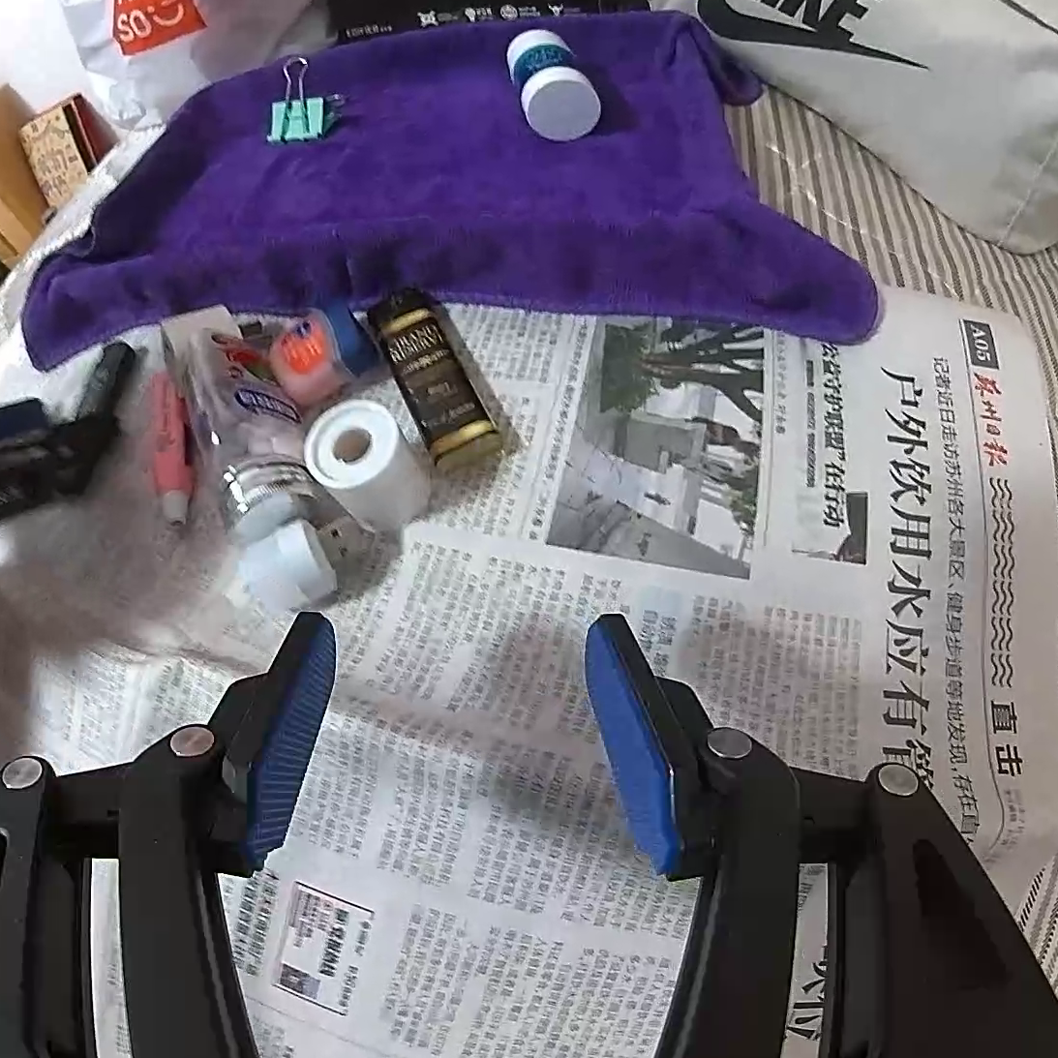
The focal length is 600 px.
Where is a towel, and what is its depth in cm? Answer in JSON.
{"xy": [435, 190], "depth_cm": 25.2}
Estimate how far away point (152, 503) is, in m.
0.210
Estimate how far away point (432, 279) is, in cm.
21.0
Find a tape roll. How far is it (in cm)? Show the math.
Location: (359, 452)
Endpoints: (328, 411), (406, 524)
Apparent span = sqrt((406 - 328)^2 + (524 - 411)^2) = 137 px
Physical span: about 4.1 cm
Depth = focal length * physical span / apparent span = 600 * 4.1 / 137 = 18.0 cm
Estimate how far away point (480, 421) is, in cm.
18.3
